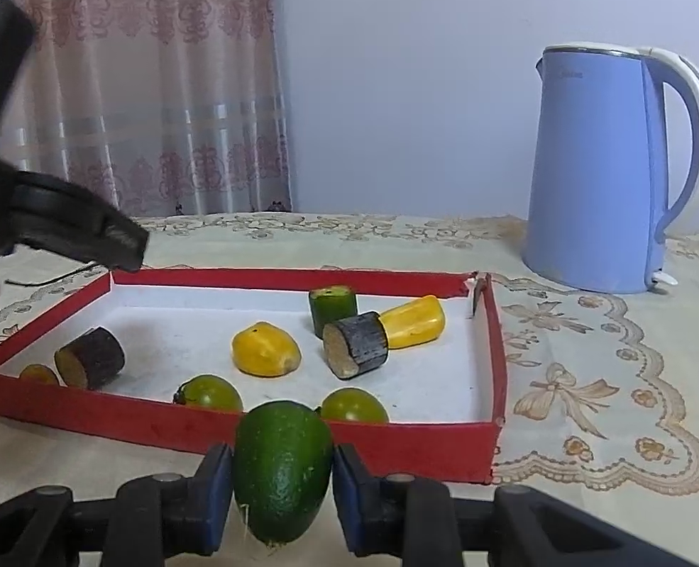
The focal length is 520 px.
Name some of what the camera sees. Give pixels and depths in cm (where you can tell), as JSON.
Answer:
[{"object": "green avocado", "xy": [282, 468], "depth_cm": 12.3}, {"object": "red tray", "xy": [170, 422], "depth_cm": 24.6}, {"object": "green cylinder", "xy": [333, 310]}, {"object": "blue electric kettle", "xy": [610, 173], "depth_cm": 43.8}]

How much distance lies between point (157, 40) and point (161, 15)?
74 mm

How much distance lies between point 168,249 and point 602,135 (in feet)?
1.630

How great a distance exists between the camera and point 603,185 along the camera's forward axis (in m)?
0.443

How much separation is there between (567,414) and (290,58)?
4.428ft

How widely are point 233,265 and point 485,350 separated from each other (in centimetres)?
31.2

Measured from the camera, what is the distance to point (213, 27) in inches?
49.66

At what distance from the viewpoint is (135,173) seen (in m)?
1.161

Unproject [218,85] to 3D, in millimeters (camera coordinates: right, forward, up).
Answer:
(-339, 1328, 541)

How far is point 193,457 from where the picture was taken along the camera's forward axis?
25.2 cm

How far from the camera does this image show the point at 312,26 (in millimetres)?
1328

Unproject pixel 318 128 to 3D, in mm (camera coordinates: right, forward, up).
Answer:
(-77, 1427, 431)

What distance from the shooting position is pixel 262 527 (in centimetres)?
11.8

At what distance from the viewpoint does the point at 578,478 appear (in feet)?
0.759

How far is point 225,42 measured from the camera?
1.303m

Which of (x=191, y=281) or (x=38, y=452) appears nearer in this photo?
(x=38, y=452)

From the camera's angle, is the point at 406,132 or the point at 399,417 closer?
the point at 399,417

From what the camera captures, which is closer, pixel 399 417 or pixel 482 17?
pixel 399 417
